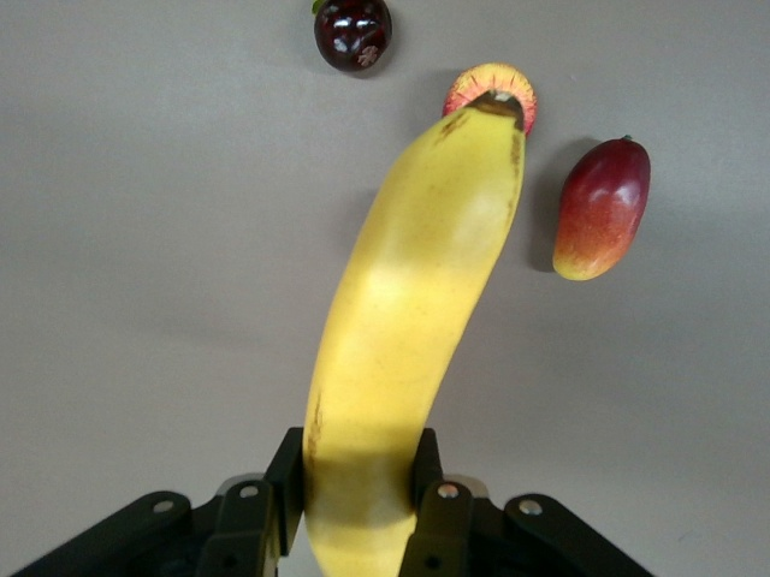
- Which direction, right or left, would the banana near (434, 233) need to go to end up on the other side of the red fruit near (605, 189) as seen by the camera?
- right
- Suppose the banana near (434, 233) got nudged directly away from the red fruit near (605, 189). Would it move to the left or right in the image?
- left
